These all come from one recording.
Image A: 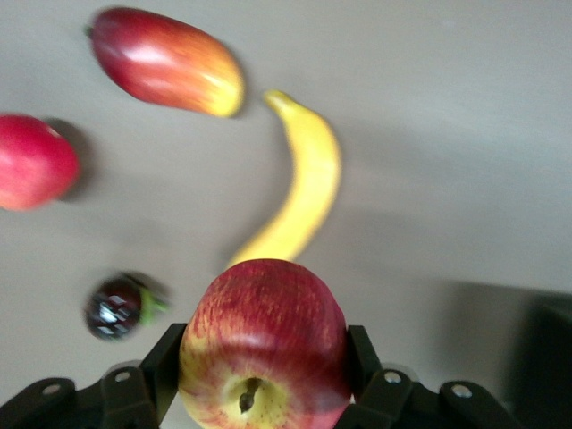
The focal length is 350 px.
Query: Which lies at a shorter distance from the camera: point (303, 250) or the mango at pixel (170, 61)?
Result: Closer: the mango at pixel (170, 61)
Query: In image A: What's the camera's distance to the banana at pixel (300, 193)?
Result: I'd estimate 309 mm.
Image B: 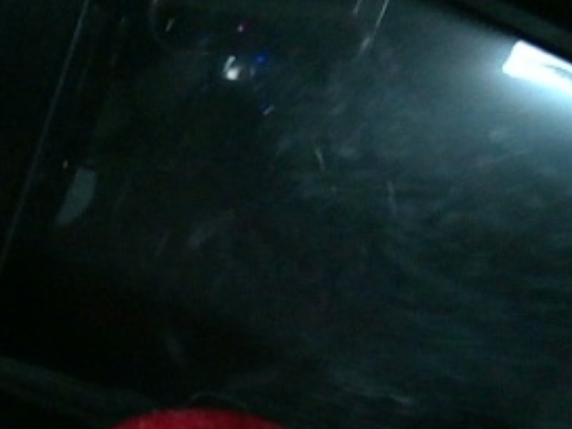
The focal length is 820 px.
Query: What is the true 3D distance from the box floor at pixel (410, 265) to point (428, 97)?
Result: approx 45 mm
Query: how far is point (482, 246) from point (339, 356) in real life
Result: I get 50 mm.
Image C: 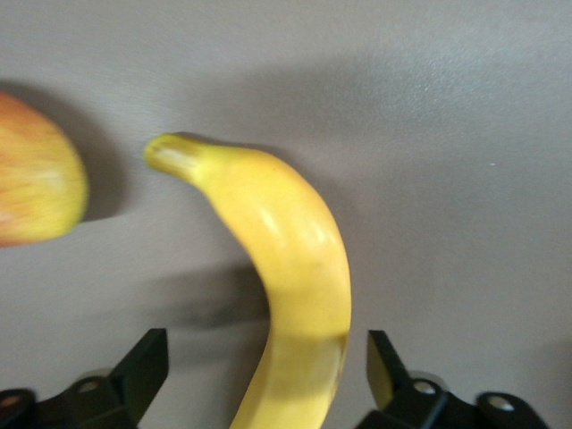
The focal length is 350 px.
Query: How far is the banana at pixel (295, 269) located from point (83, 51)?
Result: 124 mm
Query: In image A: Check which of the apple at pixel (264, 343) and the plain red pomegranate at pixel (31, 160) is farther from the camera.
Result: Looks like the plain red pomegranate.
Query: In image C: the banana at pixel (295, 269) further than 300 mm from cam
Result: No
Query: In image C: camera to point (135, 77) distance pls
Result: 146 mm, roughly.
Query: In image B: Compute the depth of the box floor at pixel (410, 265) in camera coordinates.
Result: Close to 228 mm.
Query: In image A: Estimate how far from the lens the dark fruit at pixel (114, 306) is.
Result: It's roughly 326 mm from the lens.
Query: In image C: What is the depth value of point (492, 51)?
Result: 157 mm, roughly.
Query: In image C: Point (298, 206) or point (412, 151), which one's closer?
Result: That would be point (298, 206).
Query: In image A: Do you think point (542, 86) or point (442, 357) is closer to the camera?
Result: I'd say point (542, 86).
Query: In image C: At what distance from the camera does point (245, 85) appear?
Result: The depth is 151 mm.
